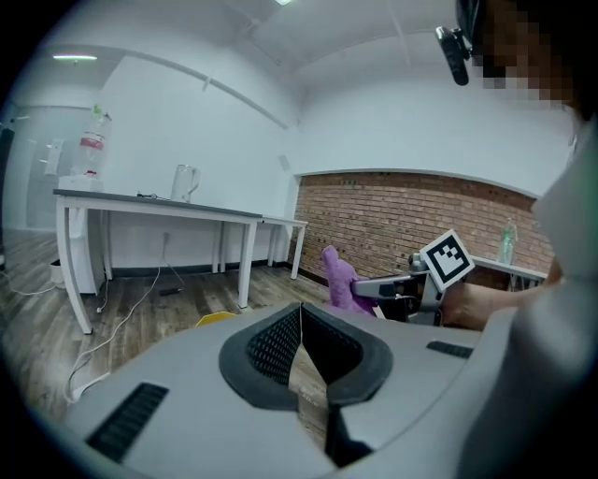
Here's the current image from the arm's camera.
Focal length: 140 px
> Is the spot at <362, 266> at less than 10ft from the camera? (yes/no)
yes
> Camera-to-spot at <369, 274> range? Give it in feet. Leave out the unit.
5
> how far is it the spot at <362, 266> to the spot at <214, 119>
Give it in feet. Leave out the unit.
7
